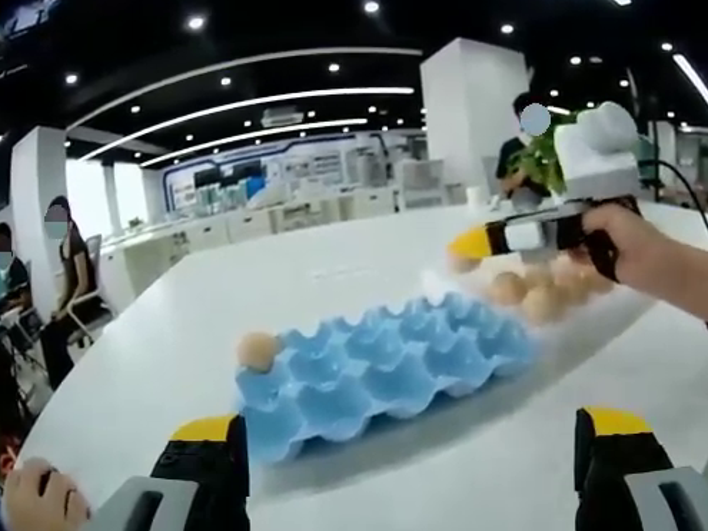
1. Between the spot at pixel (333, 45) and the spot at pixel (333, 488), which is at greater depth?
the spot at pixel (333, 45)
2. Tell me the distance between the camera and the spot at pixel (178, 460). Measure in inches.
2.7 inches
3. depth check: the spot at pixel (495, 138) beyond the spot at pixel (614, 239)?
yes
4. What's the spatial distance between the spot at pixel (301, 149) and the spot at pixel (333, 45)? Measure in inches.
112.1 inches
